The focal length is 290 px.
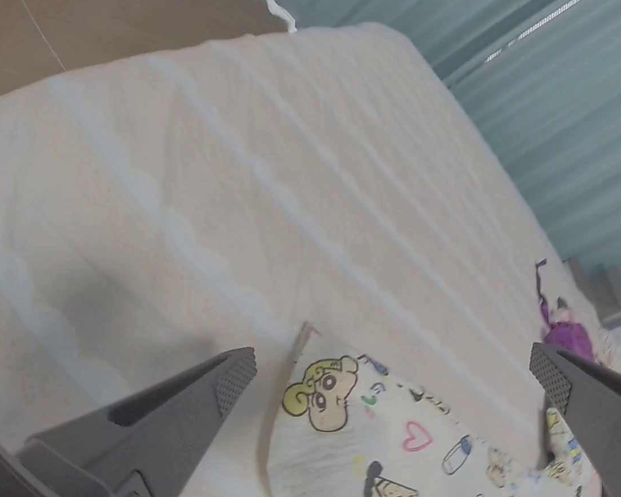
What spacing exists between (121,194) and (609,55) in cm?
154.5

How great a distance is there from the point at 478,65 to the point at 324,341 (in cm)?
129.0

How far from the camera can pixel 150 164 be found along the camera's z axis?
158mm

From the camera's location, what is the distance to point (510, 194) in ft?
2.483

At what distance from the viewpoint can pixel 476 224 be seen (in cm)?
43.4

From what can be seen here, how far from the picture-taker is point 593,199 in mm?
1053

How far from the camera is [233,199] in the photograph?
183 mm

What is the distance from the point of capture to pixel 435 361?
230mm

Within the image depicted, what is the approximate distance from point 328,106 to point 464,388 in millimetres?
316

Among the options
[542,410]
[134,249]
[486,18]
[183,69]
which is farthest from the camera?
[486,18]

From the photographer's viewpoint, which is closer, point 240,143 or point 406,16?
point 240,143

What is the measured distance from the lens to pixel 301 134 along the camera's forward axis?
24.9 centimetres

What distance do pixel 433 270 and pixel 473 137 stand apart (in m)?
0.671

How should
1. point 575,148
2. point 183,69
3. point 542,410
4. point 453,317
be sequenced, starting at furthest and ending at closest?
point 575,148 → point 542,410 → point 453,317 → point 183,69

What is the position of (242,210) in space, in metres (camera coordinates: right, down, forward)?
(-0.042, -0.023, 0.185)

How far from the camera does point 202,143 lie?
0.185m

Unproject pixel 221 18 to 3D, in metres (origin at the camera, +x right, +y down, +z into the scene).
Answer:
(-0.395, -0.849, 0.944)

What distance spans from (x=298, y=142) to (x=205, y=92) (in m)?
0.085

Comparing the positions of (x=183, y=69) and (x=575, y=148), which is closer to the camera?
(x=183, y=69)

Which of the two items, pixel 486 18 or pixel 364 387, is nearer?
pixel 364 387

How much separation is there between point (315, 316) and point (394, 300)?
81mm

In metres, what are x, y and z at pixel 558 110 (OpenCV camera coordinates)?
(1.051, -0.591, 0.884)

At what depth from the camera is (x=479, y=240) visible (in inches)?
16.28
